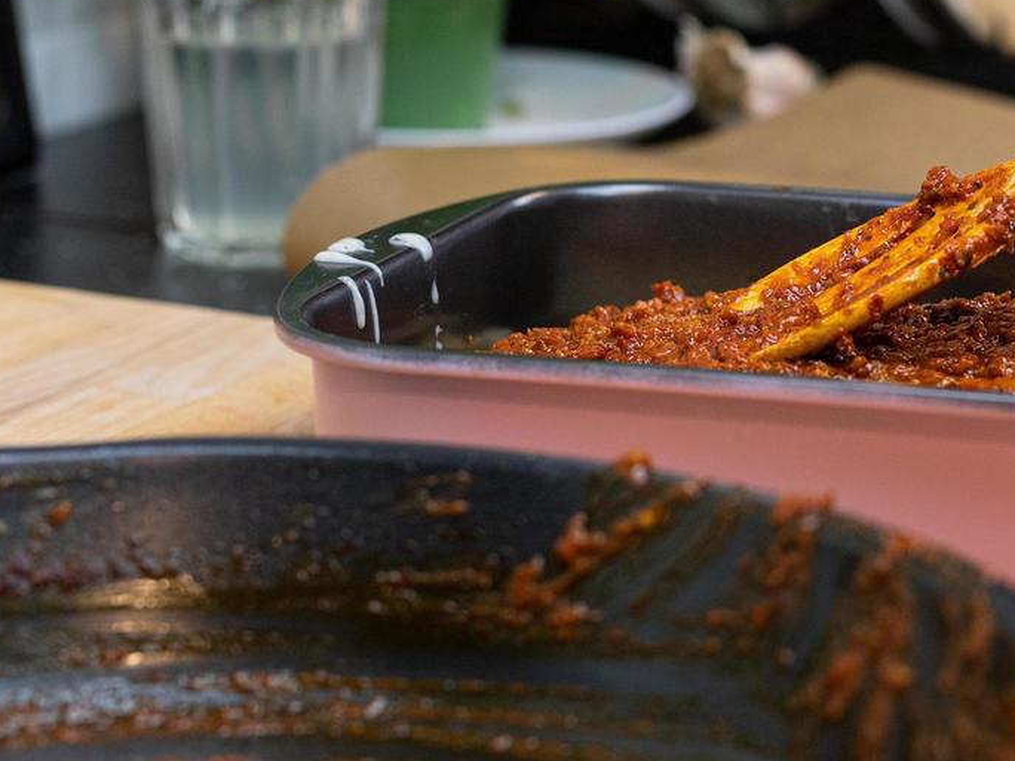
(1) What is the direct line distance between the drinking glass with water at pixel (253, 8) and the white plate at pixel (563, 101)? Answer in millimetres. No need to be exact.
Solution: 211
